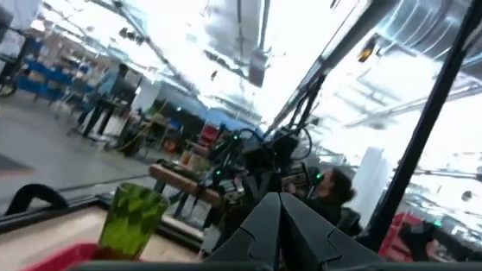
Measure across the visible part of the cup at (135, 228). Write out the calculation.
True size: about 7.5 cm
Edges: (106, 218), (152, 234)
Size in the image = sqrt((152 - 106)^2 + (234 - 218)^2) = 49 px
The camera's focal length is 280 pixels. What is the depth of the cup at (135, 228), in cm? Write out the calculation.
Distance from the camera = focal length * true size / size in the image = 280 * 7.5 / 49 = 42.9 cm
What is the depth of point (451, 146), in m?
4.672
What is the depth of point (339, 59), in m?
2.843
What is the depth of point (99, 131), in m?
5.419
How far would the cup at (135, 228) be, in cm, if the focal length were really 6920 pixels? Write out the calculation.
Distance from the camera = focal length * true size / size in the image = 6920 * 7.5 / 49 = 1059.2 cm
